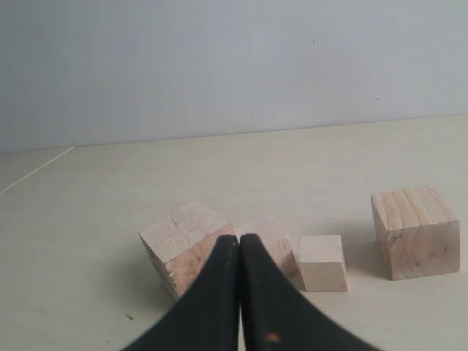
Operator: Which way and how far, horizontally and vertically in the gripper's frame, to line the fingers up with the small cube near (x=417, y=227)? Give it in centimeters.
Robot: right 16.2 cm, down 9.2 cm
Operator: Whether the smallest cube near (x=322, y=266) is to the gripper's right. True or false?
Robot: true
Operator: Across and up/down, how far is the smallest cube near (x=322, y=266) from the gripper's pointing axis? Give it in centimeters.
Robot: right 8.7 cm, down 14.2 cm
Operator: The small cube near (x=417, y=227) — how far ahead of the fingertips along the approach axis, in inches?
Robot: approx. 6.9 in
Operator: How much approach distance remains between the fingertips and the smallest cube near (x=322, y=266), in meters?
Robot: approx. 0.188 m
